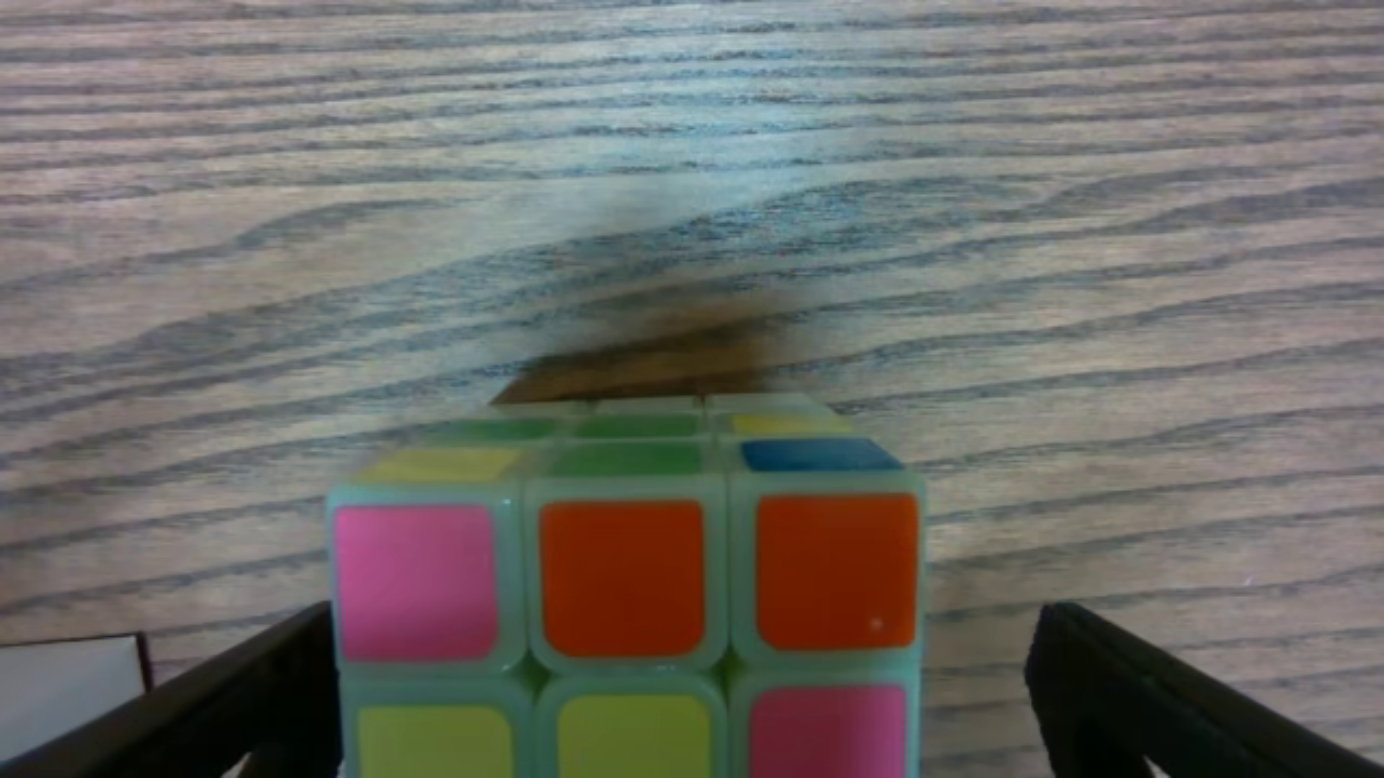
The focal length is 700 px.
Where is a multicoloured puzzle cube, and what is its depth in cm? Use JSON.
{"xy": [628, 565], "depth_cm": 6.3}
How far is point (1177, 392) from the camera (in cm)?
11.8
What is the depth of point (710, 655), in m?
0.06
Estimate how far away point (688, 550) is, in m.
0.06
